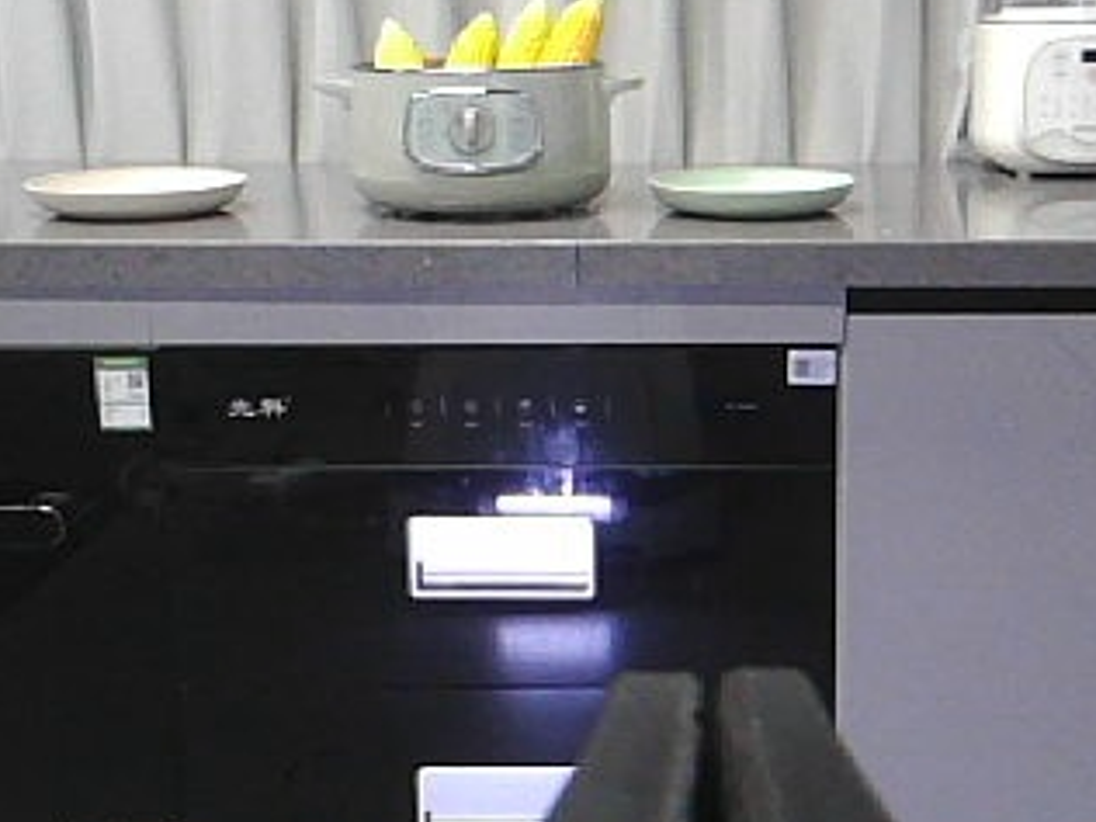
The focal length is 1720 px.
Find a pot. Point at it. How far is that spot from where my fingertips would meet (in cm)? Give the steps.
Where the fingertips would meet: at (716, 799), depth ≈ 12.0 cm
Pot: at (442, 143), depth ≈ 151.8 cm
Forward = object depth − fingertip depth = 151.8 − 12.0 = 139.8 cm
Right of the fingertips ≈ -24.1 cm
Down from the fingertips ≈ -23.1 cm
Distance = √(forward² + right² + down²) = √(139.8² + (-24.1)² + (-23.1)²) = 143.7 cm
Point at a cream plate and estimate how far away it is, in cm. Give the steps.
Position in the image: (733, 189)
Edge pixels: (653, 192), (848, 192)
Apparent span = 848 − 653 = 195 px
True span ≈ 18.0 cm
Depth = focal length × true span / apparent span = 1720 × 18.0 / 195 = 158.8 cm
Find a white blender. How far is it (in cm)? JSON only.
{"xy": [1073, 22], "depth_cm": 184.2}
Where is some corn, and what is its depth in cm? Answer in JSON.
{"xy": [570, 43], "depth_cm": 163.0}
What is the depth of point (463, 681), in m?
1.551
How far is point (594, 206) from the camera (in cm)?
165.6
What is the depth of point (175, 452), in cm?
150.2
